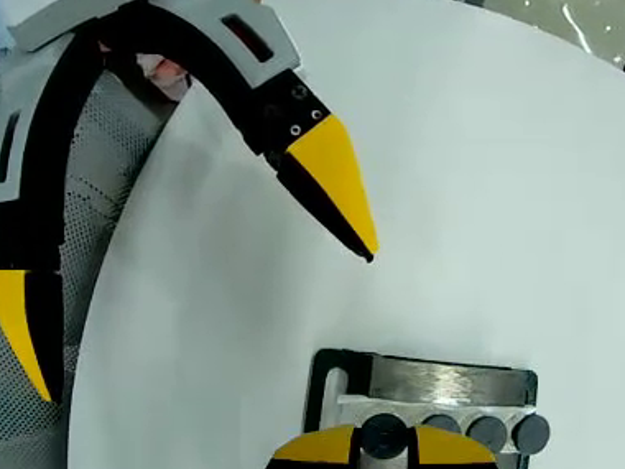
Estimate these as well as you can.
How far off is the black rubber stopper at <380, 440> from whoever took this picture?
10.9 centimeters
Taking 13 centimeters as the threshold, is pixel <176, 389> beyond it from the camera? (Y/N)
Y
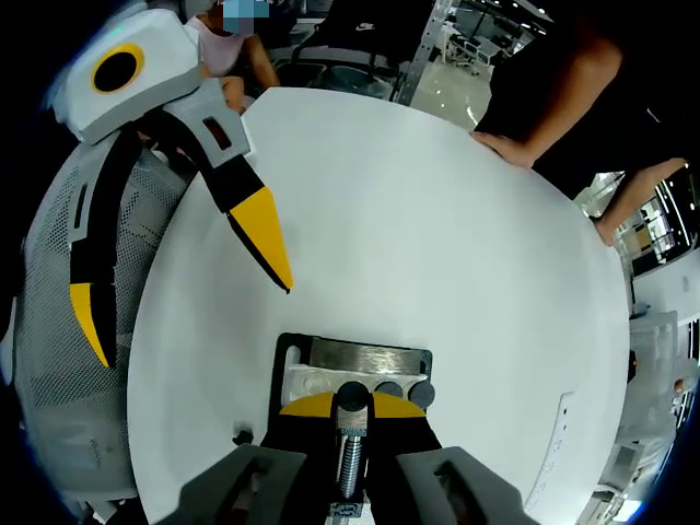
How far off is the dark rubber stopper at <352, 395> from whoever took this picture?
11.6 centimeters
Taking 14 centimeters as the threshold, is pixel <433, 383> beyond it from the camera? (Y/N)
Y
